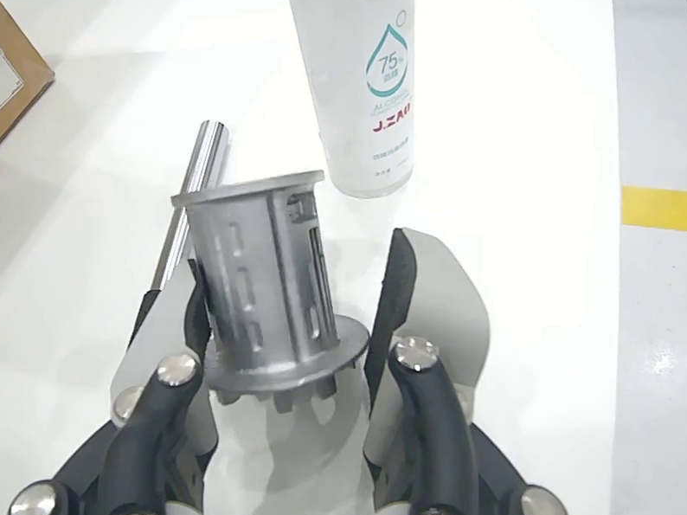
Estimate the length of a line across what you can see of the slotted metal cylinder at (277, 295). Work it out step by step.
Physical span ~ 5.0 cm
Endpoints: (259, 180), (292, 387)
Span in the image = sqrt((292 - 259)**2 + (387 - 180)**2) = 210 px
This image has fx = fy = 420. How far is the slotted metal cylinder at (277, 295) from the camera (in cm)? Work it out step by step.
Depth = focal length * physical span / span in the image = 420 * 5.0 / 210 = 10.0 cm
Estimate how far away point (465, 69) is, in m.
0.21
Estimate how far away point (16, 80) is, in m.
0.28
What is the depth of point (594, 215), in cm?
15.5
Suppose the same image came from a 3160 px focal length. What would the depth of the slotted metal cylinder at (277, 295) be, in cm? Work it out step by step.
Depth = focal length * physical span / span in the image = 3160 * 5.0 / 210 = 75.2 cm
